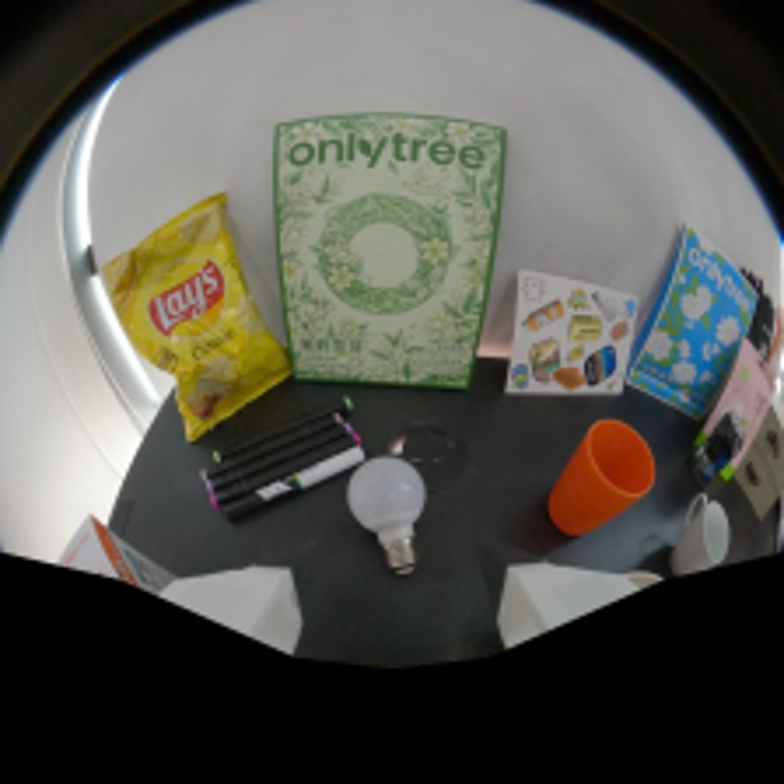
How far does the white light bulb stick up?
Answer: Approximately 2.5 inches
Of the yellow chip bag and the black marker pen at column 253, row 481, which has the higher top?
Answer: The yellow chip bag
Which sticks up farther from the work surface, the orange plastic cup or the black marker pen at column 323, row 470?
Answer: The orange plastic cup
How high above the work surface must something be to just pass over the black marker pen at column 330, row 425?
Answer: Approximately 0.6 inches
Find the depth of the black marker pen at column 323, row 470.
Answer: Approximately 10.2 inches
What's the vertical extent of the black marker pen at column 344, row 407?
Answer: Approximately 0.6 inches
